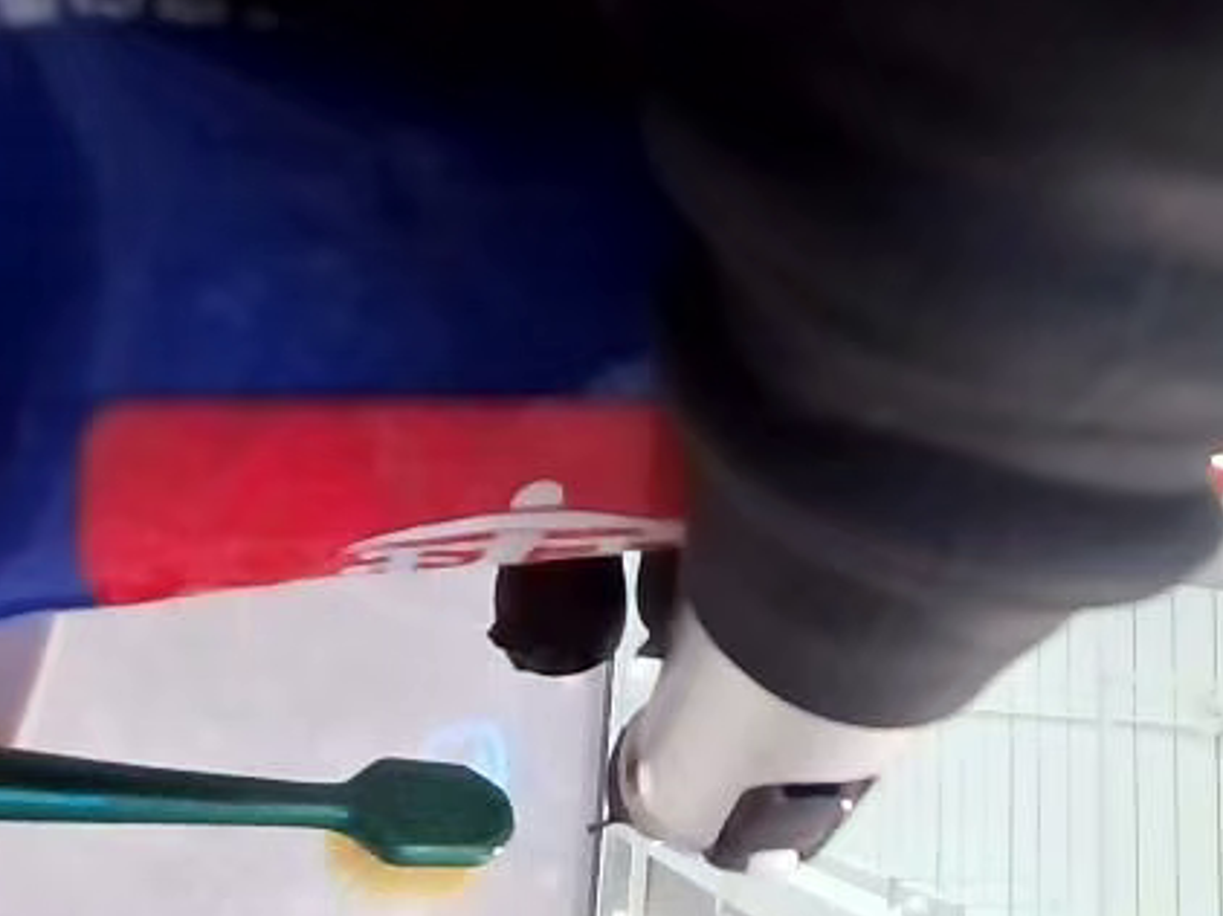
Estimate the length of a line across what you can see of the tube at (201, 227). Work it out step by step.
Actual size ≈ 4.9 cm
Opposite edges: (201, 1), (201, 592)
Size in pixels = 592 - 1 = 591 px
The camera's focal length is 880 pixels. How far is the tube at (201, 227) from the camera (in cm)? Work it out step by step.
Depth = focal length * actual size / size in pixels = 880 * 4.9 / 591 = 7.3 cm
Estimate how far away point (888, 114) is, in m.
0.055
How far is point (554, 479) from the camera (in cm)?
8.7
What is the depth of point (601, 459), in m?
0.087
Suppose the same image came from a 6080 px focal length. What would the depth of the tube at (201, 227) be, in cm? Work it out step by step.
Depth = focal length * actual size / size in pixels = 6080 * 4.9 / 591 = 50.4 cm
